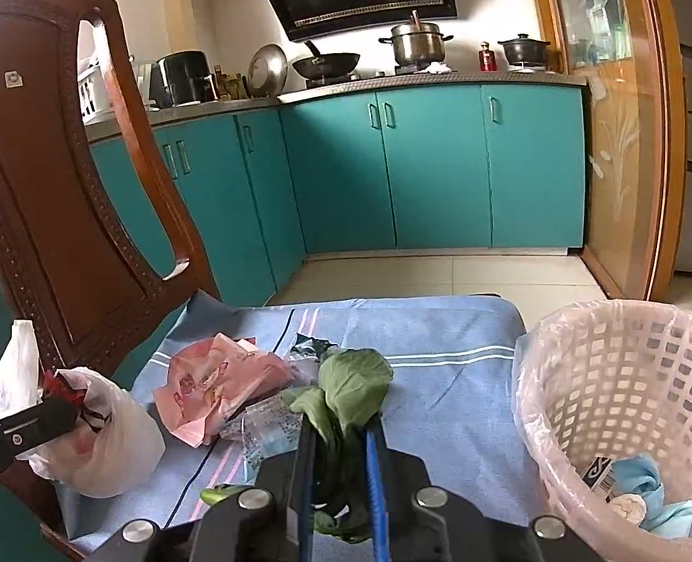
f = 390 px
What's the depth to the point at column 522, row 467?
Answer: ~0.7 feet
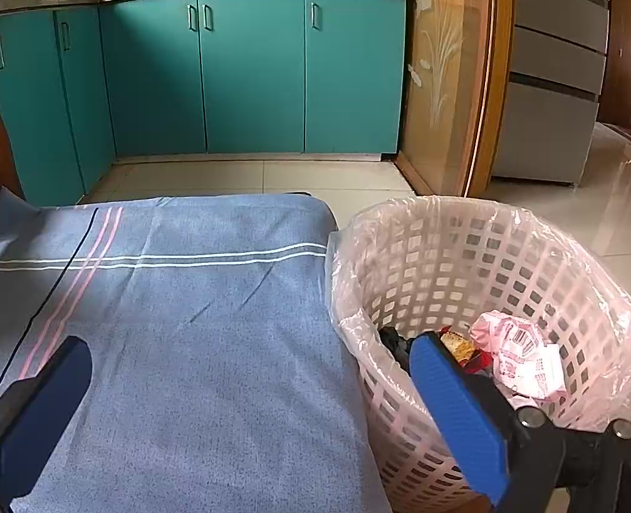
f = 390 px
What's the depth to the point at column 292, row 490?
Answer: ~0.6 feet
